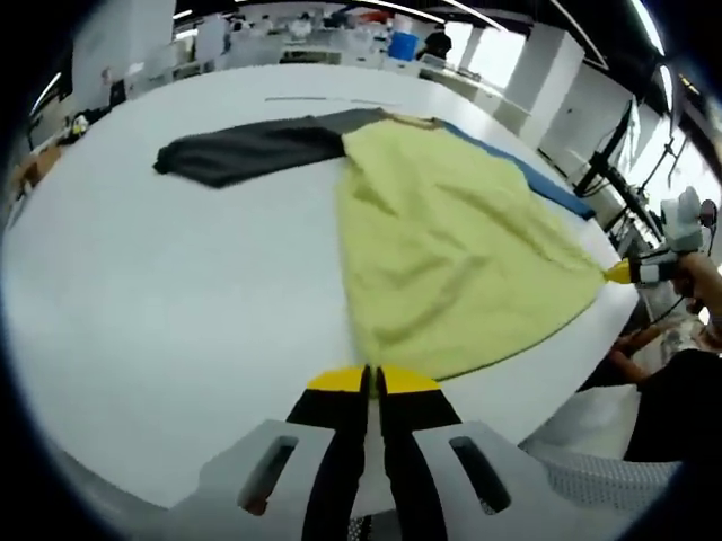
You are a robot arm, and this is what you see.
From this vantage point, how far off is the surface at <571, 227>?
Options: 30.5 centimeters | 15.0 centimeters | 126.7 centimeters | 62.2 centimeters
30.5 centimeters
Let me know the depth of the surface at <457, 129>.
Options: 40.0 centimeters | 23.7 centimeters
40.0 centimeters
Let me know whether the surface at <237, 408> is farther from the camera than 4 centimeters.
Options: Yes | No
Yes
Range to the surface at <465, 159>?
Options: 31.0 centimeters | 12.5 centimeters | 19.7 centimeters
31.0 centimeters
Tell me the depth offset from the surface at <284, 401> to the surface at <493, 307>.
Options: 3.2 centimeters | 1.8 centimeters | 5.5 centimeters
5.5 centimeters
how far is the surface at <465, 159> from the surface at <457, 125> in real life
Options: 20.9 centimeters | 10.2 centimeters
20.9 centimeters
